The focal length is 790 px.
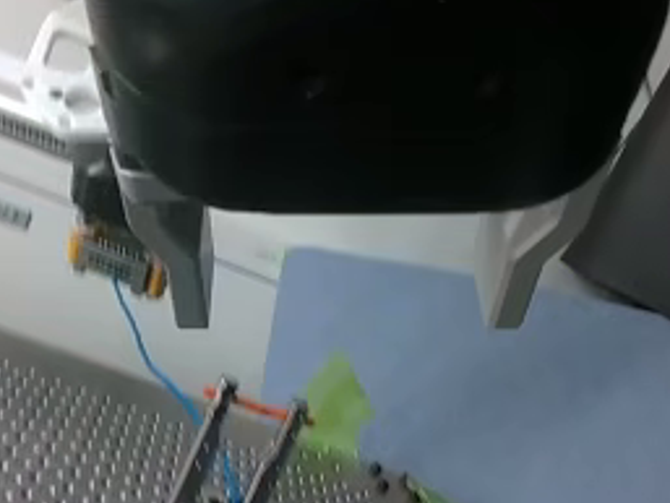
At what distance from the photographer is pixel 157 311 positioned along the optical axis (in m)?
1.009

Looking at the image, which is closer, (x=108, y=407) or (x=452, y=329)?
(x=108, y=407)

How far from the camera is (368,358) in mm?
1004

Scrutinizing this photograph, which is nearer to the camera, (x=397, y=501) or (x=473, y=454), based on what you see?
(x=397, y=501)

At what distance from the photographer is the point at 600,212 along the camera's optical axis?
1300 millimetres

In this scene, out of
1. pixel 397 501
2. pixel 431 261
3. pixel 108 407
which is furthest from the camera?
pixel 431 261

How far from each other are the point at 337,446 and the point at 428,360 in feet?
1.109

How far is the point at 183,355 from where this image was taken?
0.968 meters

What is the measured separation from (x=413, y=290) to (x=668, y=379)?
35.6 cm

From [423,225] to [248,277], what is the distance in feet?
0.995

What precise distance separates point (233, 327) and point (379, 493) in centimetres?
41.7

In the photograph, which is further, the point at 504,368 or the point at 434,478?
the point at 504,368

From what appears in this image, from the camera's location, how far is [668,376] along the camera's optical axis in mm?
1092

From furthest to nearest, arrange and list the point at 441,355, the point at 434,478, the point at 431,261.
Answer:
1. the point at 431,261
2. the point at 441,355
3. the point at 434,478

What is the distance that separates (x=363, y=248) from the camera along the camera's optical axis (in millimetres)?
1202

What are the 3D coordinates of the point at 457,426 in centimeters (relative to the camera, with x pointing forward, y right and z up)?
(94.2, 14.5, -20.7)

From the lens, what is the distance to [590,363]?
1.079m

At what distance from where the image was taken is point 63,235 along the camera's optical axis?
1066 millimetres

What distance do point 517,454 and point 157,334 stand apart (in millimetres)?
457

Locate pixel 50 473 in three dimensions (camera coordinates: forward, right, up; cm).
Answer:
(46.6, -17.2, -13.4)

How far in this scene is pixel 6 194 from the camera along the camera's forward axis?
1.063 m

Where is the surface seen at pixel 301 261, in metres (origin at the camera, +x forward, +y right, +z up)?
(1.129, -0.048, -0.015)

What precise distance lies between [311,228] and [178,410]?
626mm
